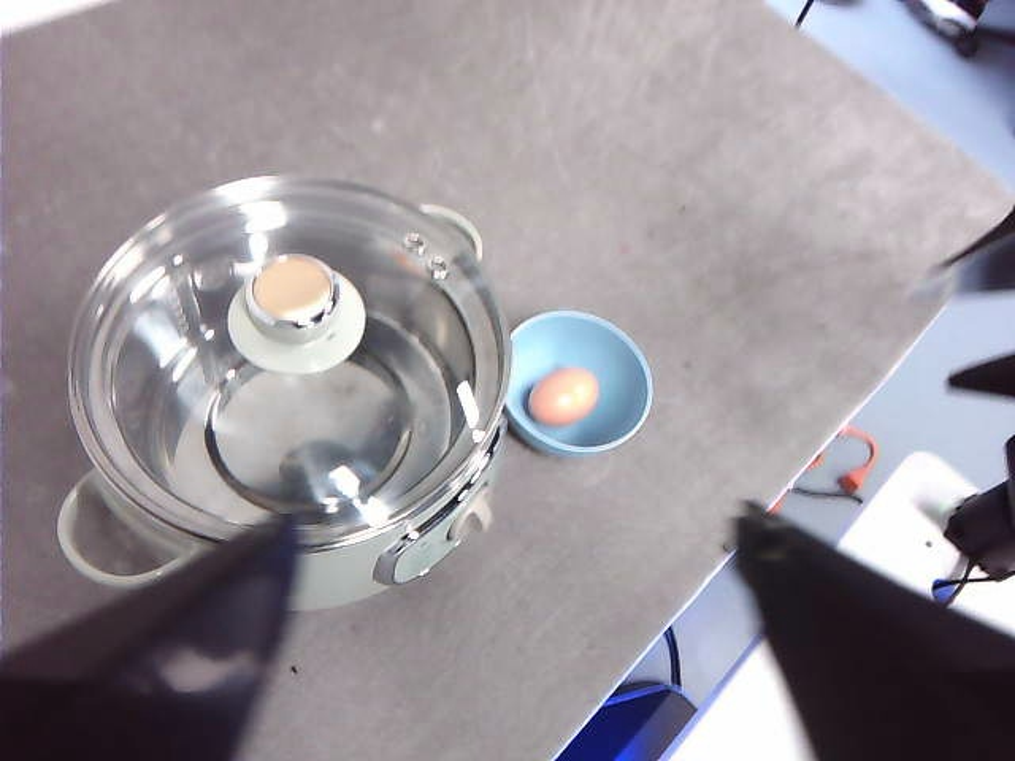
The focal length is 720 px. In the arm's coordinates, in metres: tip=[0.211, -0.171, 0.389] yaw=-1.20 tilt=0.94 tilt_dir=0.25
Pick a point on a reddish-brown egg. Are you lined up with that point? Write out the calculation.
Reddish-brown egg: at (563, 395)
Going straight down, the gripper lands at: (425, 750)
Gap right in the image ≈ 0.087 m
Gap up in the image ≈ 0.232 m
Image right, in the arm's axes = (cos(yaw), sin(yaw)) = (cos(-1.20), sin(-1.20)) = (0.362, -0.932)
Image up, in the arm's axes = (-sin(yaw), cos(yaw)) = (0.932, 0.362)
Move = gap right × image right + gap up × image up = 0.087 × (0.362, -0.932) + 0.232 × (0.932, 0.362) = (0.248, 0.003) m
New position = tip + move = (0.211, -0.171) + (0.248, 0.003) = (0.459, -0.168) m
Length of the move = √(0.248² + 0.003²) = 0.248 m
Lined up (within 0.02 m)? 0.248 ≥ 0.02, so no
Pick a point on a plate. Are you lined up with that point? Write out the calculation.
Plate: at (611, 357)
Going straight down, the gripper lands at: (425, 750)
Gap right in the image ≈ 0.126 m
Gap up in the image ≈ 0.270 m
Image right, in the arm's axes = (cos(yaw), sin(yaw)) = (cos(-1.20), sin(-1.20)) = (0.362, -0.932)
Image up, in the arm's axes = (-sin(yaw), cos(yaw)) = (0.932, 0.362)
Move = gap right × image right + gap up × image up = 0.126 × (0.362, -0.932) + 0.270 × (0.932, 0.362) = (0.297, -0.020) m
New position = tip + move = (0.211, -0.171) + (0.297, -0.020) = (0.508, -0.191) m
Length of the move = √(0.297² + (-0.020)²) = 0.298 m
Lined up (within 0.02 m)? 0.298 ≥ 0.02, so no
